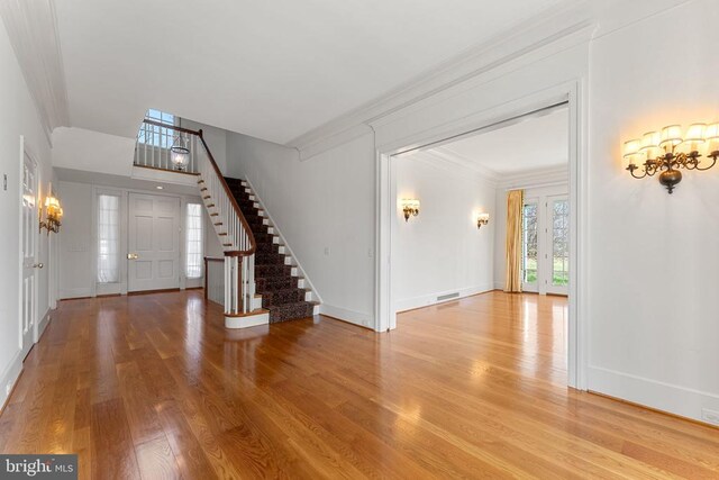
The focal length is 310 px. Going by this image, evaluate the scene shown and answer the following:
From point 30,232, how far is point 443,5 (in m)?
4.73

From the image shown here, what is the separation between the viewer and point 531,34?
265 cm

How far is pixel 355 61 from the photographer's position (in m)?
3.12

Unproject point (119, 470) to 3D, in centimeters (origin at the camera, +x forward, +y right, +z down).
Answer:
(161, -123, 118)

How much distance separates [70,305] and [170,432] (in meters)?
6.03

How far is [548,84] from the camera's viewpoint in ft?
8.77

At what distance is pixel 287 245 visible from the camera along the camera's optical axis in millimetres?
6227

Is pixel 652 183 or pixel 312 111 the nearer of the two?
pixel 652 183

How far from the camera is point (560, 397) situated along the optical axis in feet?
7.97

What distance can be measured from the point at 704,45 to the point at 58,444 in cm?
469

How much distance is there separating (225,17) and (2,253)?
2.47 m

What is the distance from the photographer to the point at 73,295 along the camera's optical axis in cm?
673

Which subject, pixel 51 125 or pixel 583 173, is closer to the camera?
pixel 583 173

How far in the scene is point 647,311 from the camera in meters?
2.26

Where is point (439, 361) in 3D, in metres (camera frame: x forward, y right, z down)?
(3.21, 0.82, 1.24)

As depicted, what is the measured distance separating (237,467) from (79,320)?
4.84m

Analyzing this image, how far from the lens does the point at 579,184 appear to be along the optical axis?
253 cm

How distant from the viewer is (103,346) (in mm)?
3596

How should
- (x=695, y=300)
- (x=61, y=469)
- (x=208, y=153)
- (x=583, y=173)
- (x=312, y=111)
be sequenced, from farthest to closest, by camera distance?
(x=208, y=153) → (x=312, y=111) → (x=583, y=173) → (x=695, y=300) → (x=61, y=469)

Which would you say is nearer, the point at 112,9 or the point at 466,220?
the point at 112,9

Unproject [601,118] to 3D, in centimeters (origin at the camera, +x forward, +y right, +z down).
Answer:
(246, 190, -95)

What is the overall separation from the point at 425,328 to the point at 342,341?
1288 mm

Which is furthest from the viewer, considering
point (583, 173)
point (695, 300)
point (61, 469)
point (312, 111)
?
point (312, 111)
